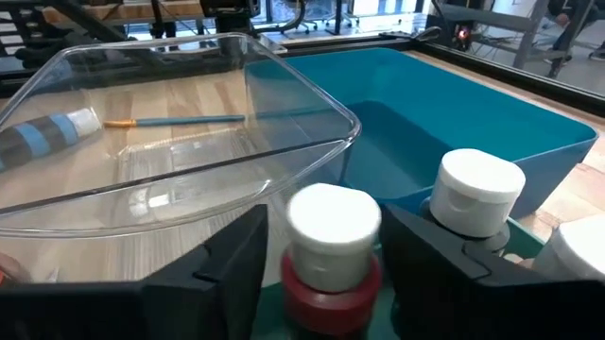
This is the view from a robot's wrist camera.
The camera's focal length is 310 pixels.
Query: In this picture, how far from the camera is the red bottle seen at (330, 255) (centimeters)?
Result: 8.1
